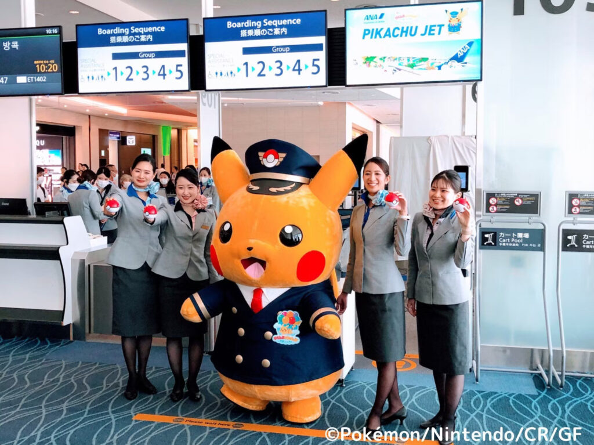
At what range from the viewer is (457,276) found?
3.15 meters

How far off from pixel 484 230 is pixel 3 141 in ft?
16.9

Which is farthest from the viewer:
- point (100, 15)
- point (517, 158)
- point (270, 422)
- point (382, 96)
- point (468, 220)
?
point (382, 96)

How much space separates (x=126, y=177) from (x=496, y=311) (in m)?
6.47

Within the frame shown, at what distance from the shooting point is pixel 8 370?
4434 millimetres

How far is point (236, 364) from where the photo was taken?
133 inches

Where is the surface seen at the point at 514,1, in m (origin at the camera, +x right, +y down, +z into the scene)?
(1.78, -1.80, 4.46)

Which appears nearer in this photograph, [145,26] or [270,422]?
[270,422]

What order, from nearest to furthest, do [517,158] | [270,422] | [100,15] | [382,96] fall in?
[270,422], [517,158], [100,15], [382,96]

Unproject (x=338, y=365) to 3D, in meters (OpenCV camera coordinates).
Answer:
(0.26, 0.91, 3.45)

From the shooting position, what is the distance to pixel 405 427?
3.43 metres

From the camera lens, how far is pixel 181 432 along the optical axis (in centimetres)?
334

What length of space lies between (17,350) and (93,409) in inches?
70.1

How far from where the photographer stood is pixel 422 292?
3.21 m

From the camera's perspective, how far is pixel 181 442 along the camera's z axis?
10.5ft

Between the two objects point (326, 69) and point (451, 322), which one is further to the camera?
point (326, 69)

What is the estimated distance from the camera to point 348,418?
3.54 m

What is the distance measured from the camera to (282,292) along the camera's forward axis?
10.8 feet

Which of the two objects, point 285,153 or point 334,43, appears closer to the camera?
point 285,153

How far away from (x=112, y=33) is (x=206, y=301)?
9.70 feet

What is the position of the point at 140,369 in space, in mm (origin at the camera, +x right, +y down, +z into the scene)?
(-1140, 1071, 3971)

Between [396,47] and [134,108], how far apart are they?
13902 millimetres

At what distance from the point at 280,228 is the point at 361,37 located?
7.15 ft
